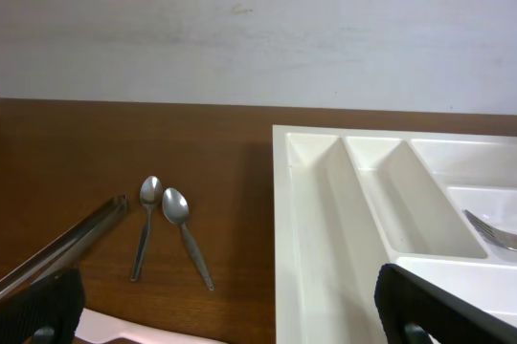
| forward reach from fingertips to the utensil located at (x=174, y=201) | 9 in |
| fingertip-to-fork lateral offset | 12 in to the right |
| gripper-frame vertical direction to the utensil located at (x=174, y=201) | Down |
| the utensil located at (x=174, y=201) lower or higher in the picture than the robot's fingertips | Higher |
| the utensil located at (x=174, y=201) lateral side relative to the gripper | Left |
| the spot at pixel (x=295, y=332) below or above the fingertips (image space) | Below |
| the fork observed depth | 13 in |
